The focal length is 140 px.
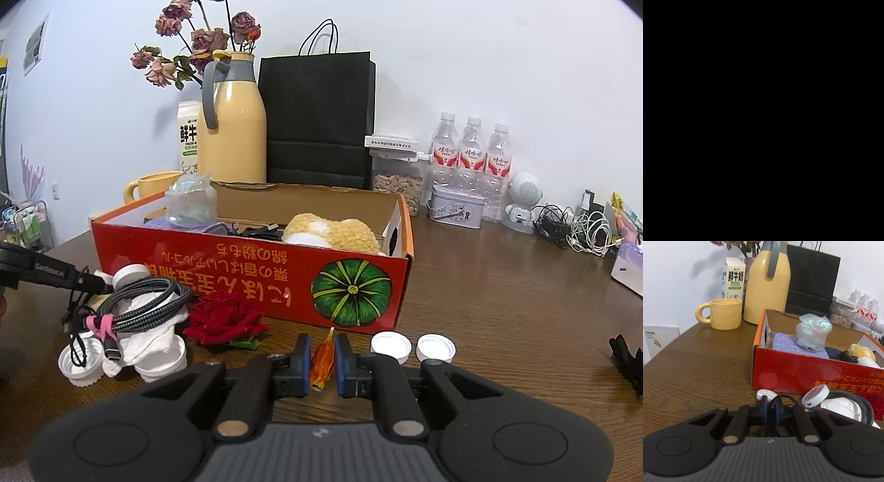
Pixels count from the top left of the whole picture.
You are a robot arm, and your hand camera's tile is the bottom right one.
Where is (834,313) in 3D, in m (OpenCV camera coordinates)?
(0.298, -0.205, 0.505)

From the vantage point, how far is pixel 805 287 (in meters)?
0.479

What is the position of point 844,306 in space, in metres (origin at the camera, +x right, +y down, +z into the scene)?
(0.320, -0.226, 0.457)

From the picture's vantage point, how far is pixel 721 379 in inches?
8.42

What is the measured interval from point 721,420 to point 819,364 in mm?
134

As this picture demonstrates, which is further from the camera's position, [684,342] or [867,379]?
[684,342]

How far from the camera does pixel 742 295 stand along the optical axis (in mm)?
496

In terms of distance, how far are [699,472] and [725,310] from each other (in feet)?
1.202

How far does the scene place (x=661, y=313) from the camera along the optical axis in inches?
28.15

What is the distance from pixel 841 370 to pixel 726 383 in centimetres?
17.0

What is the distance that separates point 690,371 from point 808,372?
19.4cm

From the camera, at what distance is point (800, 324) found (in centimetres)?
21.8

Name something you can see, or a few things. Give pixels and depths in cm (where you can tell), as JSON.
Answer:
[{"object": "crumpled plastic bag", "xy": [813, 333], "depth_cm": 20.6}, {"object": "white round puck", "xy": [816, 395], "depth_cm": 15.5}, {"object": "red cardboard box", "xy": [809, 370], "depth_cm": 17.2}, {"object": "yellow mug", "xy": [726, 314], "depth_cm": 35.3}, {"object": "grey braided cable", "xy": [855, 403]}, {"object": "thin black cable", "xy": [783, 395]}]

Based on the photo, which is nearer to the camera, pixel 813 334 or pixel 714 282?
pixel 813 334

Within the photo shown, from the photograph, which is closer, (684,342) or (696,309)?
(684,342)

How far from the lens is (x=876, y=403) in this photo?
0.506 feet

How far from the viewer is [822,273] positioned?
16.93 inches

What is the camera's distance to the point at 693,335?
0.335 meters
